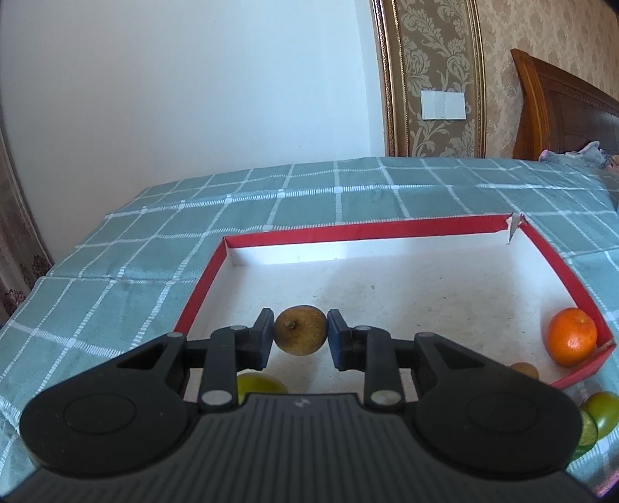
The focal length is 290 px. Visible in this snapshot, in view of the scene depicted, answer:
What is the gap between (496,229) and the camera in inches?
10.22

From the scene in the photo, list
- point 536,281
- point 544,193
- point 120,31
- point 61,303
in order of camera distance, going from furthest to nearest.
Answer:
point 120,31 → point 544,193 → point 61,303 → point 536,281

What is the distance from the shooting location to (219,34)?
60.5 centimetres

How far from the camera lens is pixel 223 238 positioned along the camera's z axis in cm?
28.4

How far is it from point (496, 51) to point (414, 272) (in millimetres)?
1063

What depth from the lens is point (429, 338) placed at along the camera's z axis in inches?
3.46

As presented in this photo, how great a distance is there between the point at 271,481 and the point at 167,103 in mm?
848

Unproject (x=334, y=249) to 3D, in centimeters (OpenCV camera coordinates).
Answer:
(3.2, 0.4, 28.2)

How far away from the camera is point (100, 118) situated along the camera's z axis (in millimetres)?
632

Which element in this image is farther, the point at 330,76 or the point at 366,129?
the point at 366,129

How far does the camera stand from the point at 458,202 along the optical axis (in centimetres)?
36.8

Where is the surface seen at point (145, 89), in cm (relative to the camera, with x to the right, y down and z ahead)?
(-43.5, -43.4, 63.2)

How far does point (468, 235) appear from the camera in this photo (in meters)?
0.27

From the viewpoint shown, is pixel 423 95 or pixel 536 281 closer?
pixel 536 281

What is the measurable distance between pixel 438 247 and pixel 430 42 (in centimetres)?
73.1

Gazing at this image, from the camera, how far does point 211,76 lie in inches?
26.01

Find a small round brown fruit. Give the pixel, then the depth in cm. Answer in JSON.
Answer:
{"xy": [301, 335], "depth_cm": 13.2}

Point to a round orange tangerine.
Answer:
(571, 337)

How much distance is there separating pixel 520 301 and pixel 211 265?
280 mm
